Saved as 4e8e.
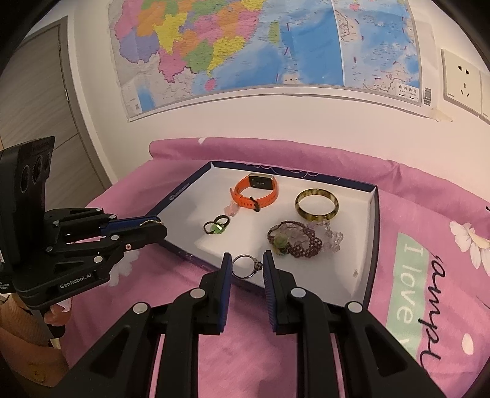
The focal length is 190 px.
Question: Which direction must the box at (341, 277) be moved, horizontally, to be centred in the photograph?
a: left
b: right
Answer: a: left

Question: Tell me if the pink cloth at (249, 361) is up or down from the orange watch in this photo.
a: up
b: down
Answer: b: down

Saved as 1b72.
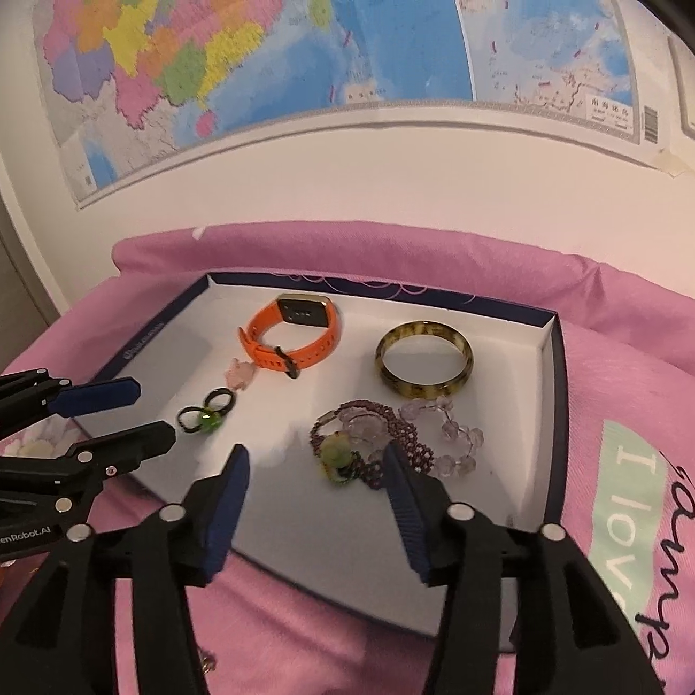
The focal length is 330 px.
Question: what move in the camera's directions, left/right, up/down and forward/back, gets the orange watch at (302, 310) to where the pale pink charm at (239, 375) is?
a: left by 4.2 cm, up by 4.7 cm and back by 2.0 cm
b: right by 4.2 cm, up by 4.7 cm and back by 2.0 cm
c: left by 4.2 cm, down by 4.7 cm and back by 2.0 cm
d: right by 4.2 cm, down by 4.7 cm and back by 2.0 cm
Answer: c: left by 4.2 cm, down by 4.7 cm and back by 2.0 cm

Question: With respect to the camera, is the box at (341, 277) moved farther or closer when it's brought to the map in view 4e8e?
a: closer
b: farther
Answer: b: farther

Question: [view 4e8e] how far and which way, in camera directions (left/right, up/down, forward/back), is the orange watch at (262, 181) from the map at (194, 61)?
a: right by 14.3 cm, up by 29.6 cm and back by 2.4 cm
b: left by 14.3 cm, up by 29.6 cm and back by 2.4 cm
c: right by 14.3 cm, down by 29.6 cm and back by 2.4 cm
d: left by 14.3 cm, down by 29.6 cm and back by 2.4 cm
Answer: c: right by 14.3 cm, down by 29.6 cm and back by 2.4 cm

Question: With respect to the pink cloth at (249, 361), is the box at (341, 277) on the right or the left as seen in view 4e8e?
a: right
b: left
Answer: a: right

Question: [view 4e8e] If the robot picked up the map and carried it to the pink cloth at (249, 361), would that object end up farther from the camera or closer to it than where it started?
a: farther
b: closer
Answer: b: closer

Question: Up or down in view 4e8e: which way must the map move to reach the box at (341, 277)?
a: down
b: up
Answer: a: down

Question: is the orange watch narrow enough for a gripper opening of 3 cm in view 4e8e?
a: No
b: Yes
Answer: a: No

